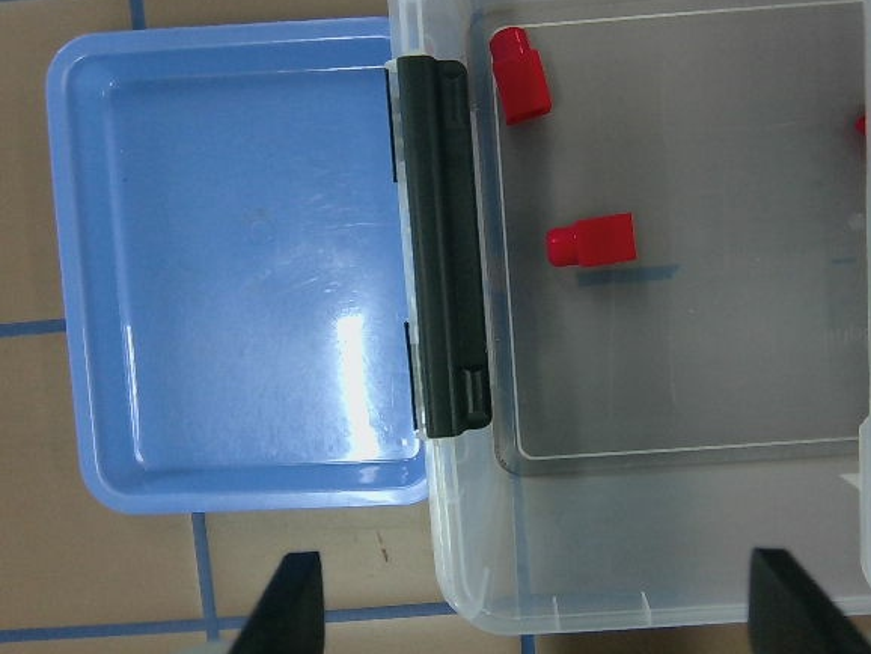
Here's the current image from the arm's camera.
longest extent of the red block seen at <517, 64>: 6 cm.
